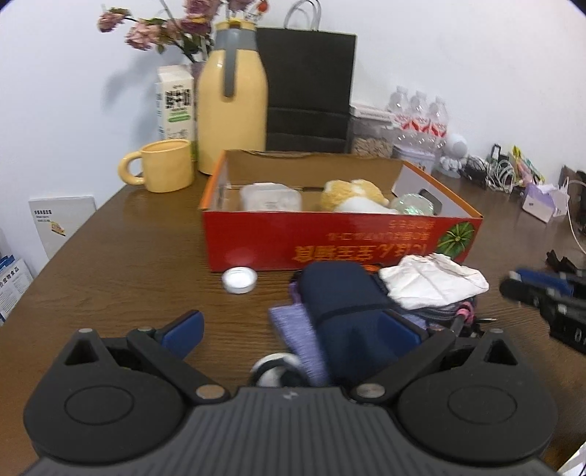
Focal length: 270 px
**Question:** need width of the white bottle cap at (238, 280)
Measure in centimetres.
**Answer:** 3.3 centimetres

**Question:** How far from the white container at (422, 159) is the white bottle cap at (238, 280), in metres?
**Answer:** 0.581 metres

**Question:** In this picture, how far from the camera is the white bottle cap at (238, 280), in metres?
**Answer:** 0.253 metres

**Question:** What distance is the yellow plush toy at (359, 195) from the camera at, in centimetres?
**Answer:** 33.7 centimetres

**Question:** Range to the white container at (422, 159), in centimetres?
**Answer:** 61.5 centimetres

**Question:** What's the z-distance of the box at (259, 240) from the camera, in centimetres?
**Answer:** 25.5 centimetres

